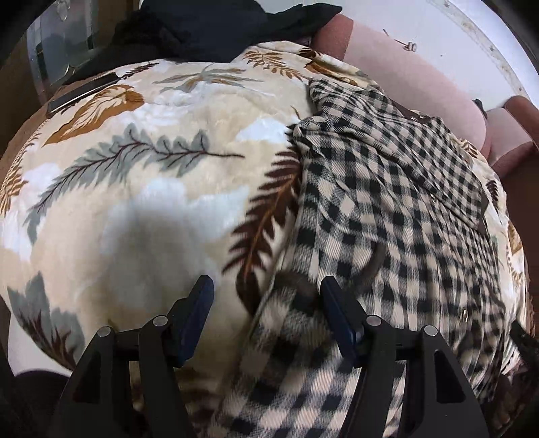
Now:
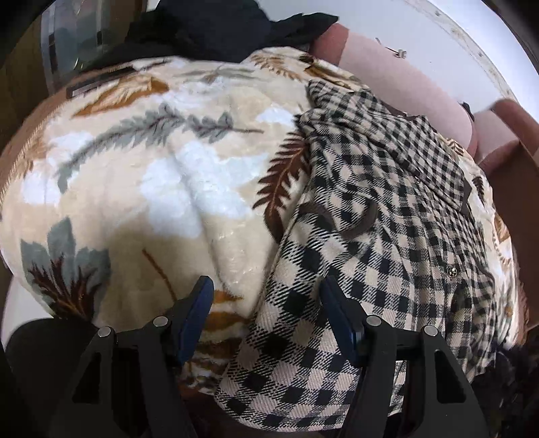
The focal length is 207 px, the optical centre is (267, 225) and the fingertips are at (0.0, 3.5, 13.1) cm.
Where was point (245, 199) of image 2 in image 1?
[214, 261]
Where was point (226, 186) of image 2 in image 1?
[192, 242]
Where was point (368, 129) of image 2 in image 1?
[378, 140]
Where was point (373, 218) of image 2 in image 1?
[378, 270]
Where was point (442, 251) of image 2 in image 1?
[455, 294]
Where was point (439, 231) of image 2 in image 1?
[454, 268]
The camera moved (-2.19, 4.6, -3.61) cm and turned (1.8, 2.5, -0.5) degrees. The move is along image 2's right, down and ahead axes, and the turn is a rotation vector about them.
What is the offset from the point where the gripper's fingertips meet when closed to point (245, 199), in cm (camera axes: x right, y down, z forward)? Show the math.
Match in image 1: (214, 261)
Lens distortion: small
Without the rotation = (214, 261) rotated by (-1.8, -2.5, 0.5) degrees = (204, 268)
Shift in y = 268 - 199 = 69 px
Pixels from centre = 268 - 225 = 43 px
Depth = (focal length * move down - pixels from centre * move ahead) / shift = (207 * 4.6 - 43 * (-3.61)) / 69 = (952.2 - (-155.23)) / 69 = 1107.43 / 69 = 16.0 cm
Right of the camera = (x - centre x) * depth / focal length = (245 - 267) * 16.0 / 207 = -1.7 cm
Down from the camera = (y - centre y) * depth / focal length = (199 - 225) * 16.0 / 207 = -2.0 cm
Offset = (right, down, depth) - fingertips = (-1.7, -2.0, 16.0) - (0.0, 3.5, 13.1) = (-1.7, -5.5, 2.9) cm
Would the fingertips close on that exact spot? no
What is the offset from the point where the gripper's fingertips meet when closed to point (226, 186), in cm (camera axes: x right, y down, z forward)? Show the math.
Match in image 1: (192, 242)
Lens distortion: small
Without the rotation = (192, 242) rotated by (-1.8, -2.5, 0.5) degrees = (181, 248)
Shift in y = 248 - 186 = 62 px
Pixels from centre = 248 - 225 = 23 px
Depth = (focal length * move down - pixels from centre * move ahead) / shift = (207 * 4.6 - 23 * (-3.61)) / 62 = (952.2 - (-83.03)) / 62 = 1035.23 / 62 = 16.7 cm
Right of the camera = (x - centre x) * depth / focal length = (226 - 267) * 16.7 / 207 = -3.3 cm
Down from the camera = (y - centre y) * depth / focal length = (186 - 225) * 16.7 / 207 = -3.1 cm
Offset = (right, down, depth) - fingertips = (-3.3, -3.1, 16.7) - (0.0, 3.5, 13.1) = (-3.3, -6.6, 3.6) cm
Would the fingertips close on that exact spot? no
